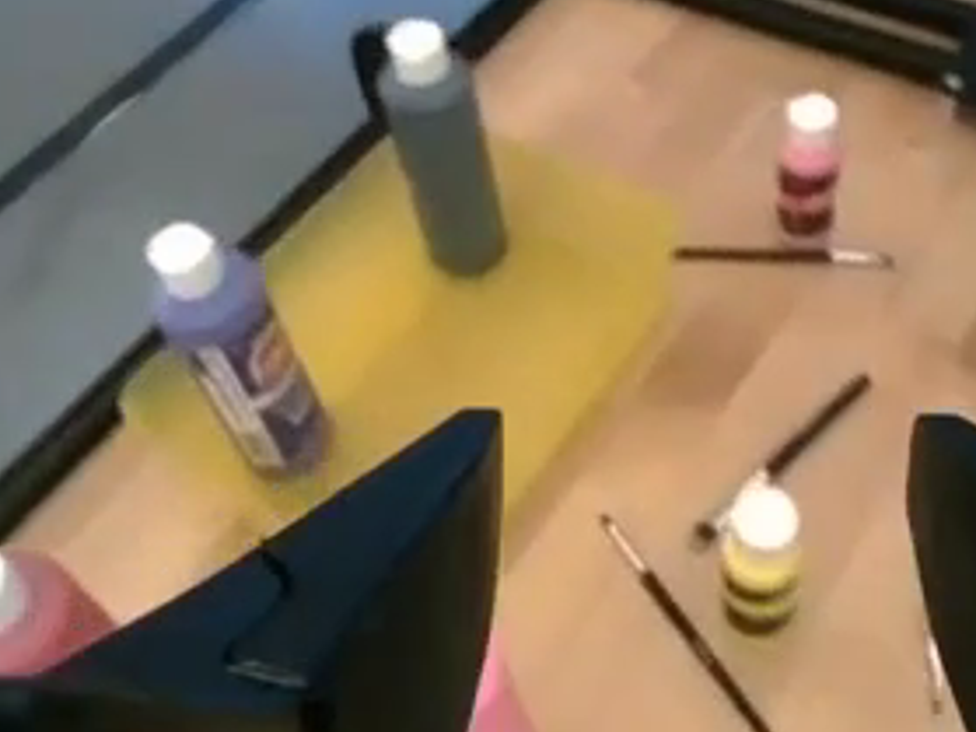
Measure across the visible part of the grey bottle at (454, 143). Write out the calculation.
True size ~ 4.7 cm
Endpoints: (401, 157), (486, 136)
Size in pixels = sqrt((486 - 401)**2 + (157 - 136)**2) = 88 px
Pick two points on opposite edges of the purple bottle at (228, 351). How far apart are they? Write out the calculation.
True size ~ 4.3 cm
Endpoints: (193, 368), (282, 327)
Size in pixels = sqrt((282 - 193)**2 + (368 - 327)**2) = 98 px
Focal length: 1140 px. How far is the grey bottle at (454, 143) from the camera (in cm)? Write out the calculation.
Depth = focal length * true size / size in pixels = 1140 * 4.7 / 88 = 60.9 cm
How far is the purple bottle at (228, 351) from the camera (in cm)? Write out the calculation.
Depth = focal length * true size / size in pixels = 1140 * 4.3 / 98 = 50.0 cm
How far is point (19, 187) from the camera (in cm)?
200.9
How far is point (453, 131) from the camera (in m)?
0.595
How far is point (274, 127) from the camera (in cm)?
207.1
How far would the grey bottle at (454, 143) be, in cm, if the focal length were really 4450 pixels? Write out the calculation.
Depth = focal length * true size / size in pixels = 4450 * 4.7 / 88 = 237.7 cm
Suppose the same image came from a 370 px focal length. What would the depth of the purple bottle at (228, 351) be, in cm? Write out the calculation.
Depth = focal length * true size / size in pixels = 370 * 4.3 / 98 = 16.2 cm
